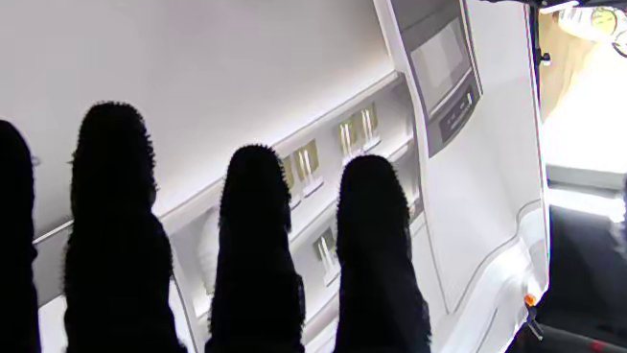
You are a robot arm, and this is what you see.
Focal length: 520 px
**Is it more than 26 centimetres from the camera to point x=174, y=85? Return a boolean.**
true

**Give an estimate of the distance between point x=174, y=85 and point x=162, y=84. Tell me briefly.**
Just about 1.5 centimetres.

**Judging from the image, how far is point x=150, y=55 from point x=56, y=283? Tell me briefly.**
roughly 22.5 centimetres

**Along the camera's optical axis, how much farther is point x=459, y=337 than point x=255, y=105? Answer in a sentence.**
Point x=459, y=337 sits 51.1 centimetres further back.

